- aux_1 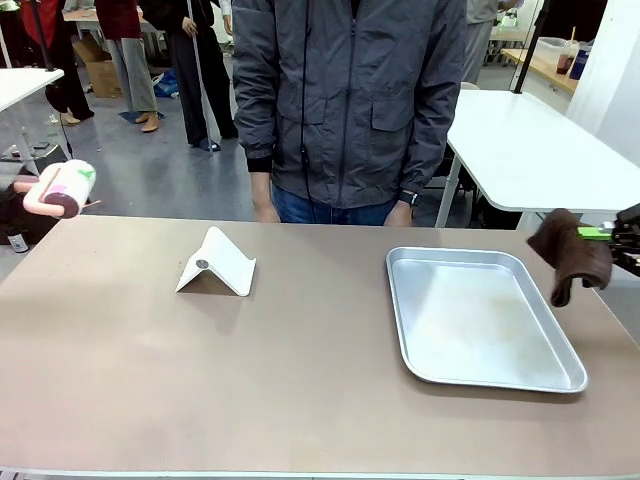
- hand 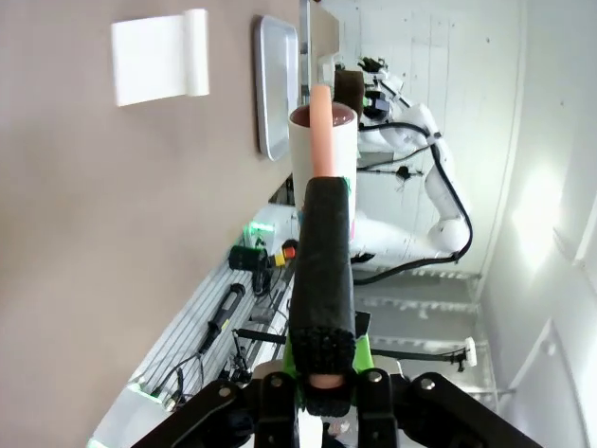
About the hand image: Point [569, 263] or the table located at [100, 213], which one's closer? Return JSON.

{"result": "table located at [100, 213]"}

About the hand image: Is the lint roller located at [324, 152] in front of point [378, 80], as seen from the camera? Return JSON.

{"result": true}

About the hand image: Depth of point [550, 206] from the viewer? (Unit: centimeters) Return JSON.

{"result_cm": 247.6}

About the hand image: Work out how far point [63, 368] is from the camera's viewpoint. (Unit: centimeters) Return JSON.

{"result_cm": 28.8}

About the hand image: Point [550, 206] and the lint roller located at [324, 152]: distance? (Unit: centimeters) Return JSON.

{"result_cm": 319.5}

